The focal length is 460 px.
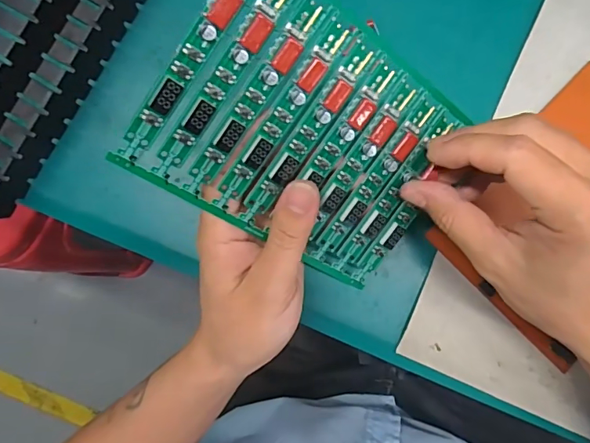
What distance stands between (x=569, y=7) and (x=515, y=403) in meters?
0.276

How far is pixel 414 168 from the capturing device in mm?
261

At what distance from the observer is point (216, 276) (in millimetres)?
248

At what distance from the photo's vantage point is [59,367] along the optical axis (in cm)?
112.1

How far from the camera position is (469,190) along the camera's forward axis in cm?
25.6

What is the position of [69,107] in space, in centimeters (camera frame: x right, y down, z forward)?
(-14.9, -7.7, 30.8)

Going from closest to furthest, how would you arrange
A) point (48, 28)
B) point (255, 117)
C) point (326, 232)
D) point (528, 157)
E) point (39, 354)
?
point (528, 157) < point (255, 117) < point (326, 232) < point (48, 28) < point (39, 354)

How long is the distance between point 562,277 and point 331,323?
14.9 cm

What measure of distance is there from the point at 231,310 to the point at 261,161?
0.081 m

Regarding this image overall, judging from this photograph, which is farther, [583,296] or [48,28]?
[48,28]

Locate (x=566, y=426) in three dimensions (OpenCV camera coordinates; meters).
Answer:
(0.179, 0.134, 0.301)

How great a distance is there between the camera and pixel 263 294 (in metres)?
0.242

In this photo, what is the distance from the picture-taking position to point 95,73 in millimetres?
315

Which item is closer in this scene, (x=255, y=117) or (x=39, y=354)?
(x=255, y=117)

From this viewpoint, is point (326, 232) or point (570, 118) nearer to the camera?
point (326, 232)

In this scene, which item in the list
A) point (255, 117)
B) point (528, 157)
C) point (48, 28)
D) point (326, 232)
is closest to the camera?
point (528, 157)

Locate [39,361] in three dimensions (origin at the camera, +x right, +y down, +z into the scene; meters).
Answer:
(-0.576, 0.314, 1.092)

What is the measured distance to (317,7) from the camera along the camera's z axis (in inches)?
8.12

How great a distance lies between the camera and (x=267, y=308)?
0.242 meters

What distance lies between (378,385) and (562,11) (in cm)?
41.1

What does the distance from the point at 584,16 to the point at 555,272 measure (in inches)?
8.48

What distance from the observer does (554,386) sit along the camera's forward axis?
0.999ft

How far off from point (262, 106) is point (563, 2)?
244 mm
